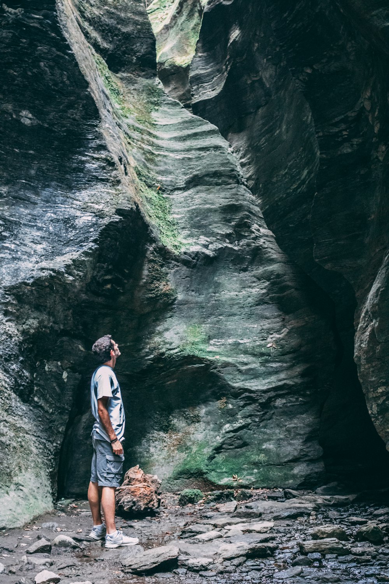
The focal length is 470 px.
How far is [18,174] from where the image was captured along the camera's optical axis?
6203 millimetres

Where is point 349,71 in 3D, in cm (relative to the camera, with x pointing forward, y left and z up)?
(556, -185, 262)

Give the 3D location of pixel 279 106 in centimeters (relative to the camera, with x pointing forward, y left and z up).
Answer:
(876, -159, 348)

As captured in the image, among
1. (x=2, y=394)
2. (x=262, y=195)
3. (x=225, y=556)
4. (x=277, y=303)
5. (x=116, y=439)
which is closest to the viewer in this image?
(x=225, y=556)

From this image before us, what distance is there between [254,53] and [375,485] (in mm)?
8106

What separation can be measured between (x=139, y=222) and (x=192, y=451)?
129 inches

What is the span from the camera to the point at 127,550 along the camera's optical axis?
11.9ft

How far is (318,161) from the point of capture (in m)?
6.89

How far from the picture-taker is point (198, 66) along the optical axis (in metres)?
11.5

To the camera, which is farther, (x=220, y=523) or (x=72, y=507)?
(x=72, y=507)

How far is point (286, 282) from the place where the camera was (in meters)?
7.41

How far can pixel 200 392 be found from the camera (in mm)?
6645

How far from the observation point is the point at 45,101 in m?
6.38

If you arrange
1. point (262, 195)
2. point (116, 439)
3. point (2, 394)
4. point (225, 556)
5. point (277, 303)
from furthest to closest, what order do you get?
1. point (262, 195)
2. point (277, 303)
3. point (2, 394)
4. point (116, 439)
5. point (225, 556)

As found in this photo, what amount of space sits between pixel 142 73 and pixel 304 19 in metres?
5.46

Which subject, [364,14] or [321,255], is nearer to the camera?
[364,14]

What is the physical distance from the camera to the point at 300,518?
4500 millimetres

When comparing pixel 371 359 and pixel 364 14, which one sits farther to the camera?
pixel 371 359

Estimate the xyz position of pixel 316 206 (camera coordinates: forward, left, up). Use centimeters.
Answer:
(638, -167, 117)

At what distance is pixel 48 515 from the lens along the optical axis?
15.9 feet

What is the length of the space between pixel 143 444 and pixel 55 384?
148 centimetres

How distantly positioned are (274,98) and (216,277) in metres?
3.87

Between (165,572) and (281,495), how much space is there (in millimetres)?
2626
